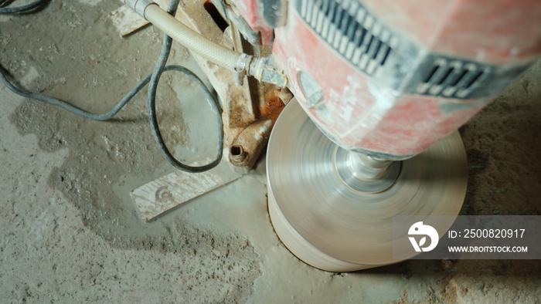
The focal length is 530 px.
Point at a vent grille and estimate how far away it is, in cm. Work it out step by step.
Location: (452, 78)
Edge pixels: (417, 85), (490, 71)
Apparent span = sqrt((490 - 417)**2 + (85 - 71)**2) = 74 px
Physical span ~ 6.5 cm
Distance = focal length * physical span / apparent span = 530 * 6.5 / 74 = 46.6 cm
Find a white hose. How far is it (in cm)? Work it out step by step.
Location: (191, 38)
Edge pixels: (144, 9), (236, 65)
Apparent span = sqrt((236 - 144)**2 + (65 - 9)**2) = 108 px
Physical span ~ 14.9 cm
Distance = focal length * physical span / apparent span = 530 * 14.9 / 108 = 73.1 cm
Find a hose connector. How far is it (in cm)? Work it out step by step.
Location: (267, 71)
Edge pixels: (250, 62), (287, 81)
Apparent span = sqrt((287 - 250)**2 + (81 - 62)**2) = 42 px
Physical span ~ 5.0 cm
Distance = focal length * physical span / apparent span = 530 * 5.0 / 42 = 63.1 cm
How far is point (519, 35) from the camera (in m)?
0.433
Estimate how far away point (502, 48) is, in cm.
44.1
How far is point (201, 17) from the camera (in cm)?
103.6
